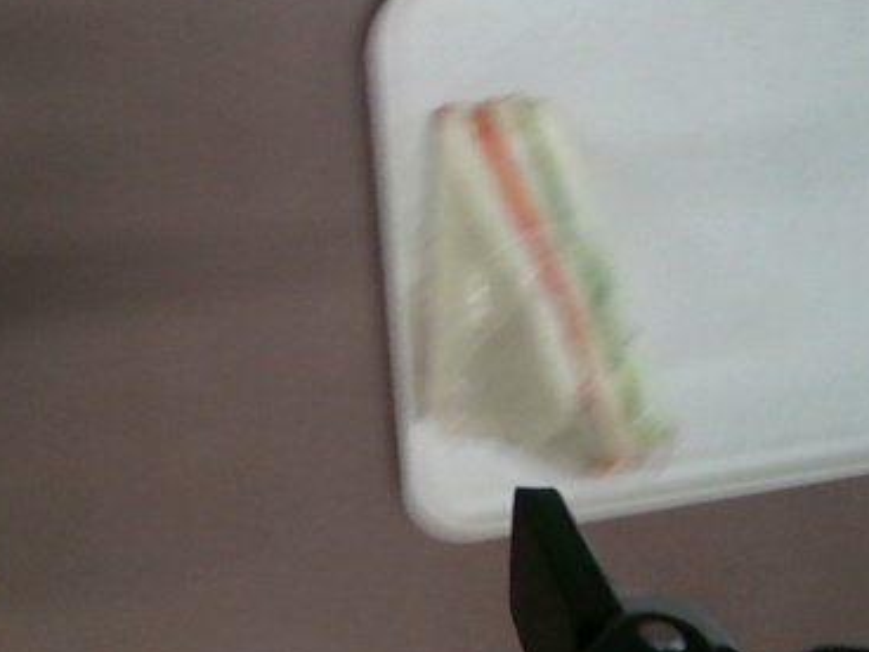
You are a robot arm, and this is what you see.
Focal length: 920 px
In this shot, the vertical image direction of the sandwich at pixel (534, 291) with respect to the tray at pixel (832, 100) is down.
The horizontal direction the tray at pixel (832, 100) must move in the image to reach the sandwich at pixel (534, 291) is left.
